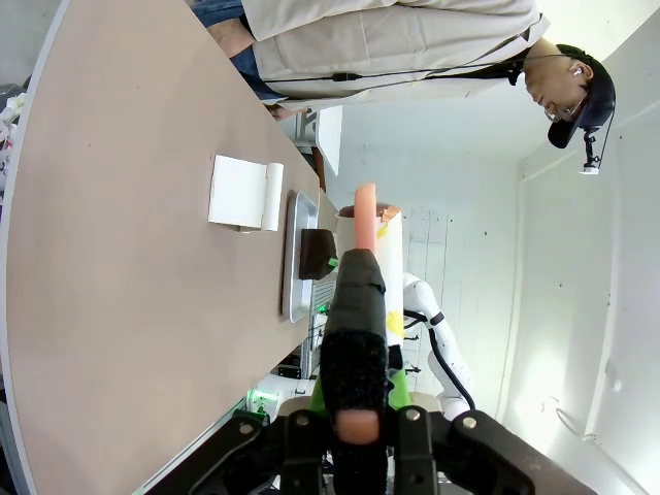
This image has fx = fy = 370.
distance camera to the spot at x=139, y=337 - 0.375 metres
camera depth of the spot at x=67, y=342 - 0.264 metres
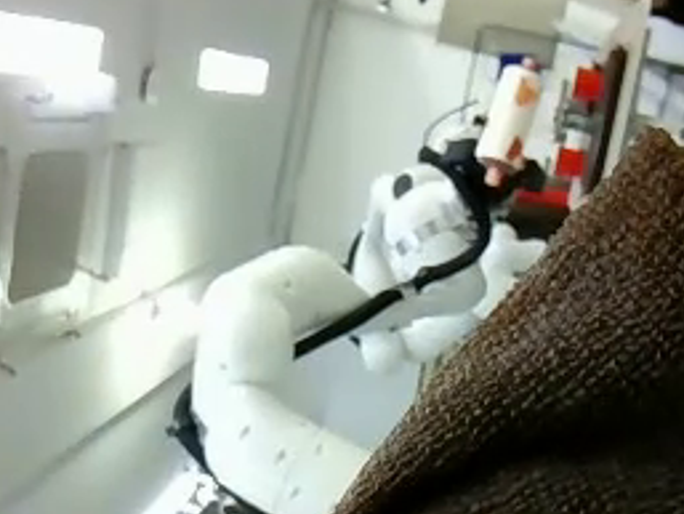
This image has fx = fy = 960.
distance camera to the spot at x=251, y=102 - 4.765 metres
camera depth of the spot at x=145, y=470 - 4.262 metres
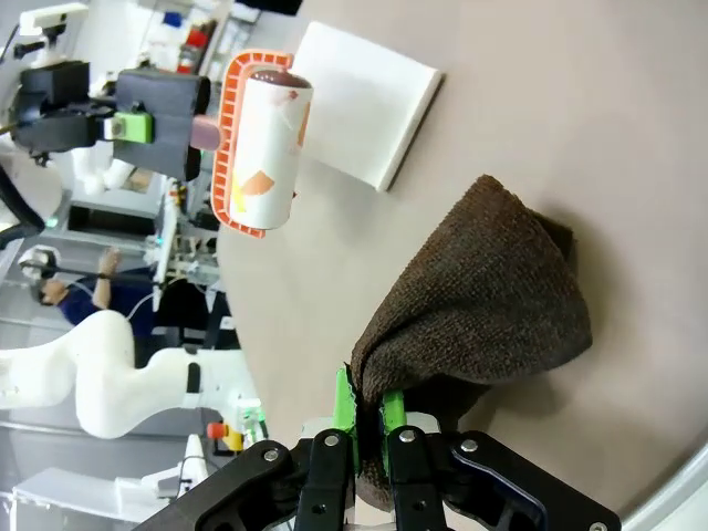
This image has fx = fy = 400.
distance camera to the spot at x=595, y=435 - 0.158 metres
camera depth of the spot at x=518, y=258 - 0.130 metres
